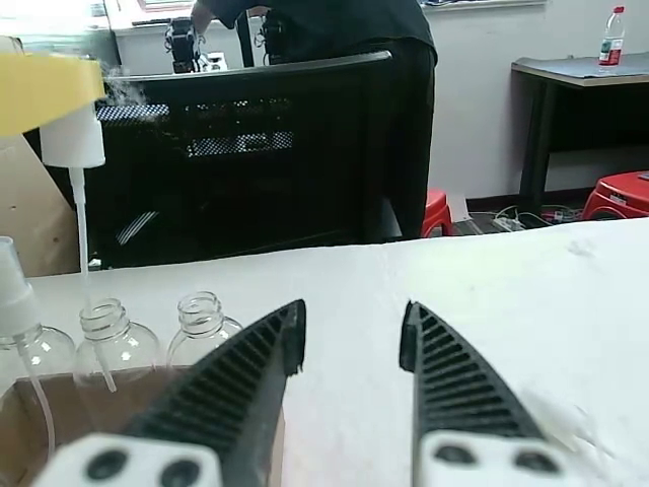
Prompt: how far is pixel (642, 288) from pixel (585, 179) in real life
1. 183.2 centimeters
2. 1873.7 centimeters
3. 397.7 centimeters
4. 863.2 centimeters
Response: 1

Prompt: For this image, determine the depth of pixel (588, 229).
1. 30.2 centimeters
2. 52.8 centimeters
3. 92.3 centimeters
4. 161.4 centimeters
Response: 2

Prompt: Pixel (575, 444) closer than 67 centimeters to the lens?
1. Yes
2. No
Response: 1

